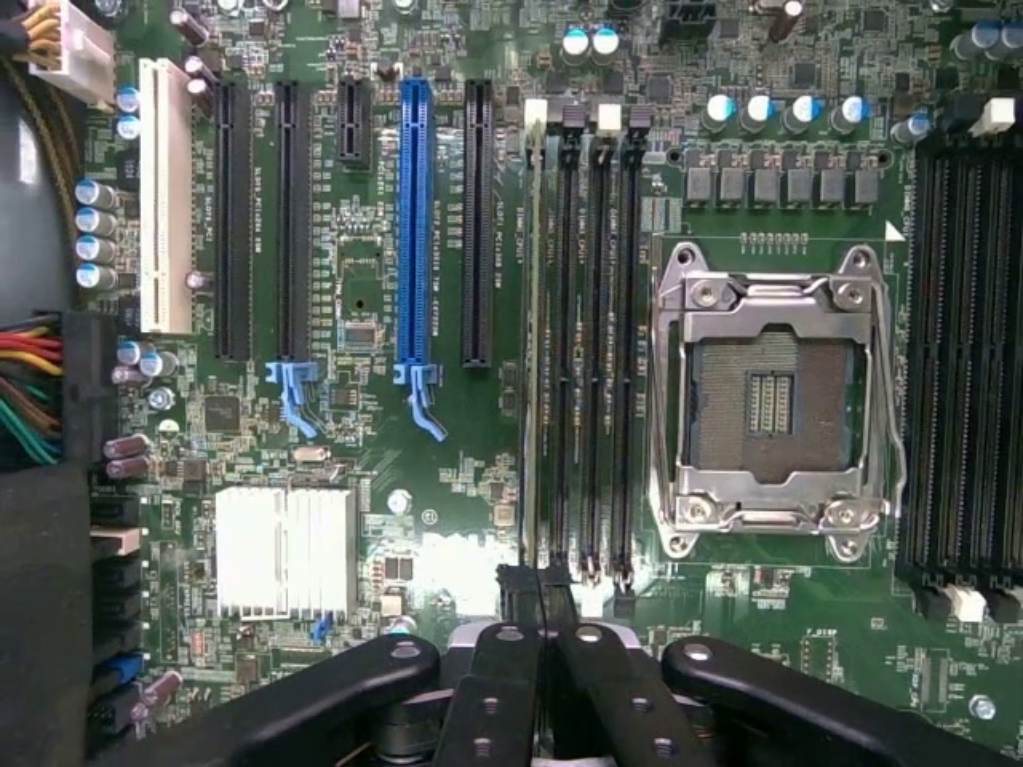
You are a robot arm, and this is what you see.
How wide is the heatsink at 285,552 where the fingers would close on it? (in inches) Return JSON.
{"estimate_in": 1.8}
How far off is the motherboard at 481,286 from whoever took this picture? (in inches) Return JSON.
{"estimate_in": 8.1}
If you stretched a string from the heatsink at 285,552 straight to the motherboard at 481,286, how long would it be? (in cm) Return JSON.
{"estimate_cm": 10.7}
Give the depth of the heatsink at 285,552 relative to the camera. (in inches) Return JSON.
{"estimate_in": 8.0}
